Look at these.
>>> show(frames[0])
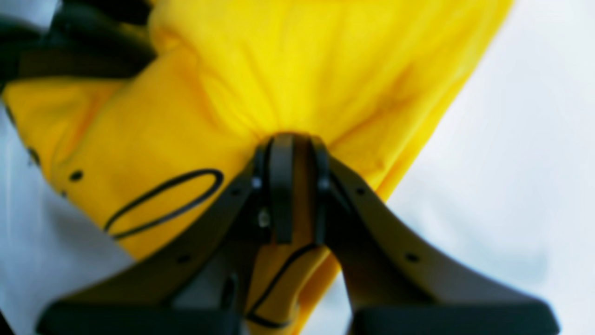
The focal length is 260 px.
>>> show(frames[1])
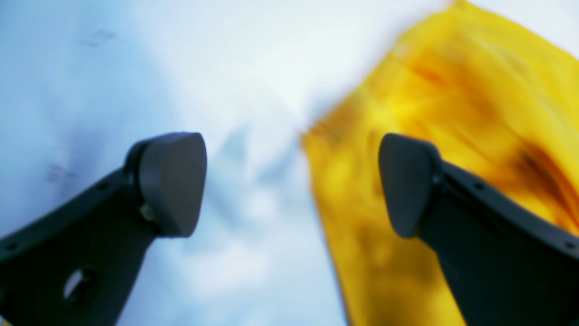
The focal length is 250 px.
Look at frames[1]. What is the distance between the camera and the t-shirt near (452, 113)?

Approximately 9.5 inches.

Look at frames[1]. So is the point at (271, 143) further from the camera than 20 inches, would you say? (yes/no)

No.

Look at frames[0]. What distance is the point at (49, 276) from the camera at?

Approximately 5.8 inches.

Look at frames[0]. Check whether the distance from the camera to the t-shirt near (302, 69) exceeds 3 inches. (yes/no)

Yes.

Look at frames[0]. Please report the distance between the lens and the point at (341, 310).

Approximately 4.4 inches.

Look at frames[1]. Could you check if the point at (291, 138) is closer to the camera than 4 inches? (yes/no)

No.

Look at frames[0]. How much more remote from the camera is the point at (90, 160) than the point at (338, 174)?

Approximately 1.2 inches.

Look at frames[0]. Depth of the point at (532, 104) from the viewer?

Approximately 4.8 inches.

